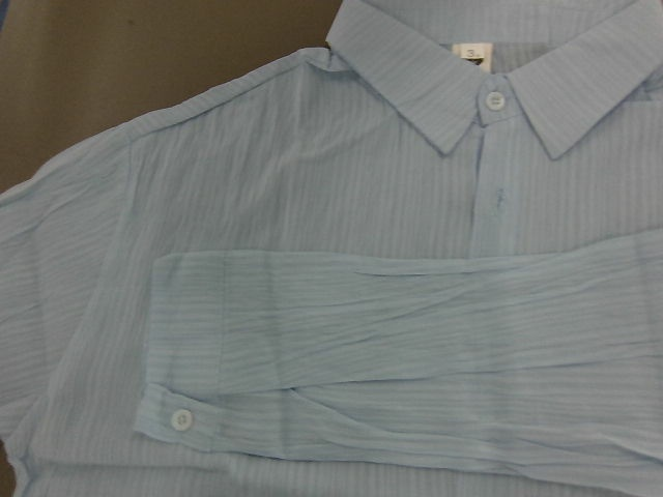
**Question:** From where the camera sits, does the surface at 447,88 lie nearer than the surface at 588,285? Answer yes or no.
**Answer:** No.

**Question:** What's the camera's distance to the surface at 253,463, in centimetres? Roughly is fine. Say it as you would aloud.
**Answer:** Twenty-eight centimetres.

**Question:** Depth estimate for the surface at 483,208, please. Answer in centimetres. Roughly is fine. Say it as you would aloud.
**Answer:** Twenty-nine centimetres.

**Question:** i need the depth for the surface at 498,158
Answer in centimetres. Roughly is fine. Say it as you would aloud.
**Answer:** Thirty centimetres.

